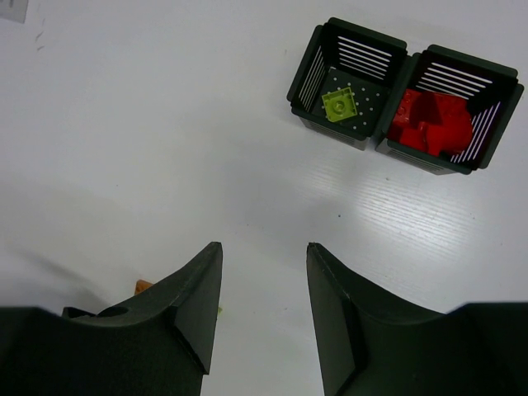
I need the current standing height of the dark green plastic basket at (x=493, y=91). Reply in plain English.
It's 4.2 inches tall.
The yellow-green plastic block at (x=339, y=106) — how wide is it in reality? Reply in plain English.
1.2 inches, roughly.
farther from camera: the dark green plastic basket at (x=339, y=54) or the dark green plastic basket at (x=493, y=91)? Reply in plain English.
The dark green plastic basket at (x=339, y=54) lies farther out.
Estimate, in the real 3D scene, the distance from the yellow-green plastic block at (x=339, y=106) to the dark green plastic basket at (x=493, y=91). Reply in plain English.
About 5.8 inches apart.
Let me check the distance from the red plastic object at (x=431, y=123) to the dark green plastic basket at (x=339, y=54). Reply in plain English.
Around 4.5 inches.
